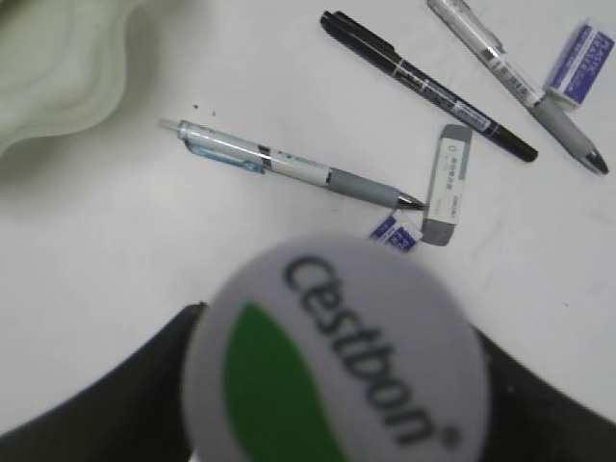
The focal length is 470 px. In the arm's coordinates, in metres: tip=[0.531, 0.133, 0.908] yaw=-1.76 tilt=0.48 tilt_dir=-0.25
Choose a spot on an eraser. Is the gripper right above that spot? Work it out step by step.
Eraser: at (584, 55)
Spot straight below the gripper: (305, 306)
Gap right in the image: about 0.151 m
Gap up in the image: about 0.138 m
Image right, in the arm's axes = (cos(yaw), sin(yaw)) = (cos(-1.76), sin(-1.76)) = (-0.188, -0.982)
Image up, in the arm's axes = (-sin(yaw), cos(yaw)) = (0.982, -0.188)
Move = gap right * image right + gap up * image up = 0.151 * (-0.188, -0.982) + 0.138 * (0.982, -0.188) = (0.107, -0.174) m
New position = tip + move = (0.531, 0.133) + (0.107, -0.174) = (0.638, -0.041) m
Distance to move = sqrt(0.107^2 + (-0.174)^2) = 0.204 m
Lined up (within 0.02 m)? 0.204 >= 0.02, so no
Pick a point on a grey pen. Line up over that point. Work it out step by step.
Grey pen: at (208, 143)
Spot straight below the gripper: (305, 306)
Gap right in the image: about -0.053 m
Gap up in the image: about 0.086 m
Image right, in the arm's axes = (cos(yaw), sin(yaw)) = (cos(-1.76), sin(-1.76)) = (-0.188, -0.982)
Image up, in the arm's axes = (-sin(yaw), cos(yaw)) = (0.982, -0.188)
Move = gap right * image right + gap up * image up = -0.053 * (-0.188, -0.982) + 0.086 * (0.982, -0.188) = (0.094, 0.036) m
New position = tip + move = (0.531, 0.133) + (0.094, 0.036) = (0.625, 0.169) m
Distance to move = sqrt(0.094^2 + 0.036^2) = 0.101 m
Already lined up (within 0.02 m)? 0.101 >= 0.02, so no
